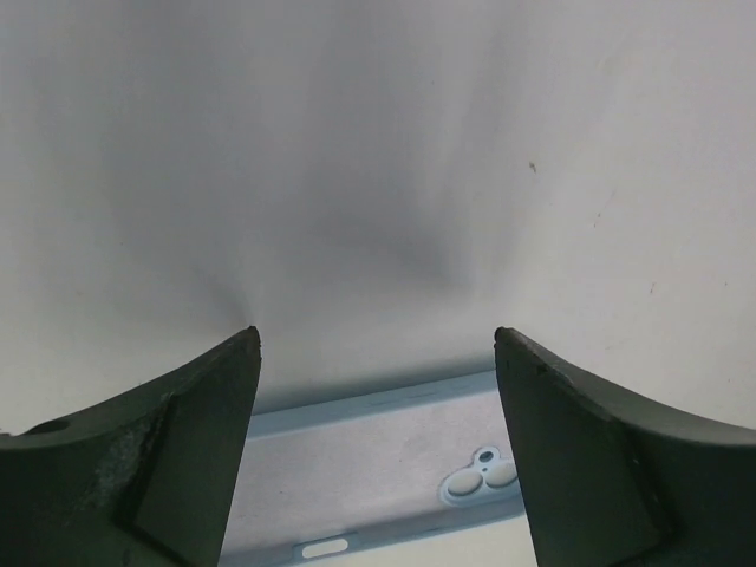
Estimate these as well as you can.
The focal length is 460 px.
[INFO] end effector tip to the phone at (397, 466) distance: 68 mm
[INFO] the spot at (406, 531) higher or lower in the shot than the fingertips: lower
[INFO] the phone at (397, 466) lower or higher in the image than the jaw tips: lower
